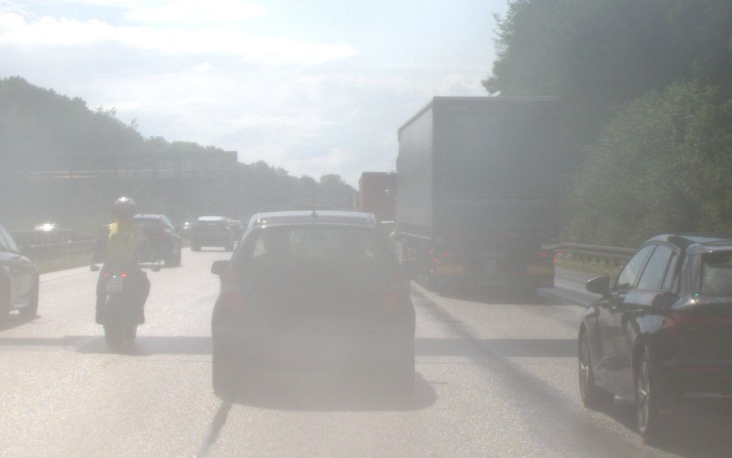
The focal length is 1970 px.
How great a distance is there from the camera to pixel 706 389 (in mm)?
12541

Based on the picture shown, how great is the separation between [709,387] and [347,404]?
14.6 ft

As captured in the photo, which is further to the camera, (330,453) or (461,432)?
(461,432)

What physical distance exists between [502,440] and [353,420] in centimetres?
182

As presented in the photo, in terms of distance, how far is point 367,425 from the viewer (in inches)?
568

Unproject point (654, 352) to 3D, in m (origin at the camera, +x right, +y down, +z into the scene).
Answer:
(1.84, 0.79, 12.60)

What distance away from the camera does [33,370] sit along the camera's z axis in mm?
18922

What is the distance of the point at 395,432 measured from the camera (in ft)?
46.5

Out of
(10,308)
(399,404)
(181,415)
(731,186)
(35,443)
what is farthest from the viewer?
(731,186)

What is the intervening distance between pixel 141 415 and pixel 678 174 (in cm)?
5022

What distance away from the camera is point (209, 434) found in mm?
14012

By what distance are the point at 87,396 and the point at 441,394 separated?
3.05 metres

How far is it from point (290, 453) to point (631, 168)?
64.9 meters

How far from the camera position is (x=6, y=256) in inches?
1038

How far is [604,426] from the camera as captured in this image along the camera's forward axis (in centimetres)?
1470

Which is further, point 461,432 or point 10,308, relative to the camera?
point 10,308

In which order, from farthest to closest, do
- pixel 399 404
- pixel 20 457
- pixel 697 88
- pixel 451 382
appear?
pixel 697 88 → pixel 451 382 → pixel 399 404 → pixel 20 457

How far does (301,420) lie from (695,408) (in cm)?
367

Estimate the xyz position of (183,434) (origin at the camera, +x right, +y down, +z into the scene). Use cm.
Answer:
(-130, 144, 1395)

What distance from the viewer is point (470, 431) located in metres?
14.1

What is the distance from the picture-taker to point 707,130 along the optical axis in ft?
217

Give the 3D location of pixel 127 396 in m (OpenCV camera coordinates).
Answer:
(-1.99, 1.38, 16.43)

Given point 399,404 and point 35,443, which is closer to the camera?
point 35,443
